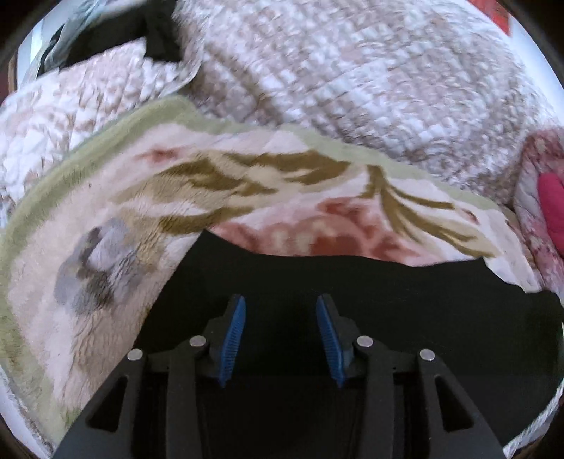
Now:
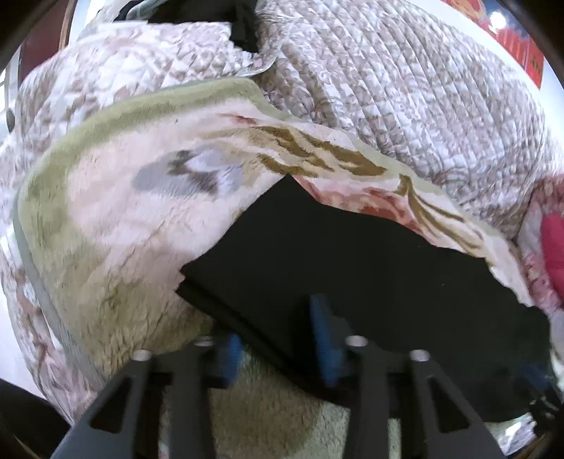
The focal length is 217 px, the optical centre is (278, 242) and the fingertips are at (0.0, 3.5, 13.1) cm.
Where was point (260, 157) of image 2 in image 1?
[162, 223]
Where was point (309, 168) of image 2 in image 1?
[239, 203]
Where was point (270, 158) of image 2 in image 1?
[176, 217]
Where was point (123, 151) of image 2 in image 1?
[43, 251]
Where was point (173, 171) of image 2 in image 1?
[81, 271]
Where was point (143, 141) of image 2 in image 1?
[58, 228]
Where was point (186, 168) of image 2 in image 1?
[90, 265]
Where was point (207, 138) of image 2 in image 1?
[117, 203]
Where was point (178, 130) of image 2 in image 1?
[92, 198]
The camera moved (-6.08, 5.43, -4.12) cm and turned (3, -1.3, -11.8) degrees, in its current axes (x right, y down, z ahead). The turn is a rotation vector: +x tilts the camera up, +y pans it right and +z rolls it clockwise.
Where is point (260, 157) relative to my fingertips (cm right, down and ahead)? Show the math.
Match in image 1: (162, 223)
Lens distortion: too large to triangulate
Estimated depth ≈ 18.8 cm
Right of the camera ≈ -1.7 cm
Down from the camera ≈ -7.8 cm
Offset = (right, down, depth) - fingertips = (-1.7, -7.8, 18.8) - (0.0, 3.5, 13.1) = (-1.7, -11.3, 5.7) cm
Would closing now pinch that exact spot? no
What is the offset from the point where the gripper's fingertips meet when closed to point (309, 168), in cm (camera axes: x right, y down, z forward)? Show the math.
Match in image 1: (239, 203)
Lens distortion: small
With the camera's turn undone = (239, 203) rotated by (-3, 1.3, 11.8) degrees = (252, 208)
Shift in x = 252 - 309 = -57 px
Pixels from centre = 252 - 278 = -26 px
Depth = (focal length × move right - pixels from centre × move ahead) / shift = (217 × (-6.08) - (-26) × (-4.12)) / (-57) = (-1319.36 - 107.12) / (-57) = -1426.48 / (-57) = 25.0 cm
Right of the camera ≈ 3.7 cm
Down from the camera ≈ -9.0 cm
Offset = (right, down, depth) - fingertips = (3.7, -9.0, 25.0) - (0.0, 3.5, 13.1) = (3.7, -12.5, 11.9) cm
Would closing now pinch that exact spot? no
